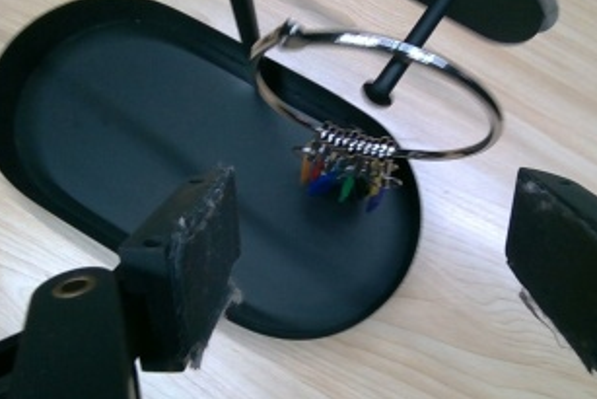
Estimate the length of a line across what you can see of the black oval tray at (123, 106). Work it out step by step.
Actual span ~ 30.1 cm
Edges: (8, 48), (401, 278)
Span in pixels = sqrt((401 - 8)**2 + (278 - 48)**2) = 455 px
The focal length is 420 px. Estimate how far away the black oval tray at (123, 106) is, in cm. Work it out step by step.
Distance from the camera = focal length * actual span / span in pixels = 420 * 30.1 / 455 = 27.8 cm
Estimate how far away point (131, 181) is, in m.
0.29
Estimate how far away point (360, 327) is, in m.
0.28
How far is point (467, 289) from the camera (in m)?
0.29
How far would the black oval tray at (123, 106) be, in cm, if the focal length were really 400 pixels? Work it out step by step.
Distance from the camera = focal length * actual span / span in pixels = 400 * 30.1 / 455 = 26.5 cm
